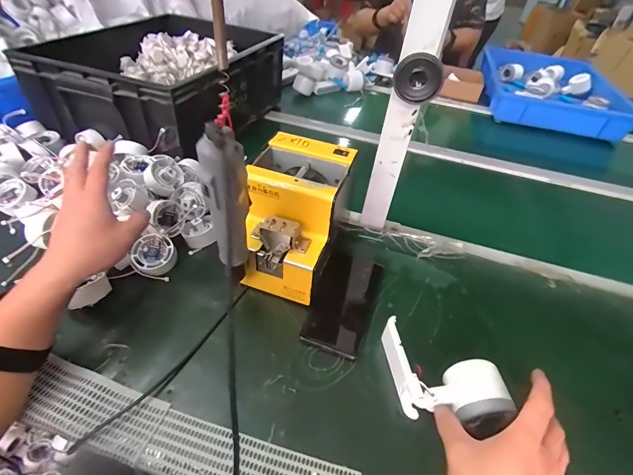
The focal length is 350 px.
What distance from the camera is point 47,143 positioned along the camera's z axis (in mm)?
667

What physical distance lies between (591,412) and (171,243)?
557 millimetres

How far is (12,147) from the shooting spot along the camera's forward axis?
24.79 inches

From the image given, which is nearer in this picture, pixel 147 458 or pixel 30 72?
pixel 147 458

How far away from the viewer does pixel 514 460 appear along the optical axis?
0.270 meters

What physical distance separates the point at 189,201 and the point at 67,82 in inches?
13.13

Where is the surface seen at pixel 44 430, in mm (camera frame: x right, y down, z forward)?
(-646, 459, 821)

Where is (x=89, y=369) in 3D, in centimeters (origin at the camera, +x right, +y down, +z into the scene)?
(-24.3, 14.1, 37.0)

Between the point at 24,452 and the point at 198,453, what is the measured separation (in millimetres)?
783

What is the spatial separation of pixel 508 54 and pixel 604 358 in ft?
3.822

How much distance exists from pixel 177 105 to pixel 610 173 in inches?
45.75

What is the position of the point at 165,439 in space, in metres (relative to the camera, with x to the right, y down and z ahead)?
(-0.145, 0.194, 0.333)

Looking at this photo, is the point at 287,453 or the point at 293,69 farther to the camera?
the point at 293,69

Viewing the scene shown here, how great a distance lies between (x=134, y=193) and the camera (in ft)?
1.641

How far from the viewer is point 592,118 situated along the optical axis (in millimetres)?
910

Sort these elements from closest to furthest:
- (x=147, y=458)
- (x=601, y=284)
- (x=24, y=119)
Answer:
(x=147, y=458) < (x=601, y=284) < (x=24, y=119)

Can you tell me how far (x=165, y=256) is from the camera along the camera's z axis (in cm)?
47.1

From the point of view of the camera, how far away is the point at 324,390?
15.03 inches

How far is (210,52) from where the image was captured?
0.860m

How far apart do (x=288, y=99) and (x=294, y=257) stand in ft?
2.533

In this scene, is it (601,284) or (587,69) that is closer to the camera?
(601,284)

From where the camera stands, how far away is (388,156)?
49.0cm

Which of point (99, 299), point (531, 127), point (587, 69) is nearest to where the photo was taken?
point (99, 299)
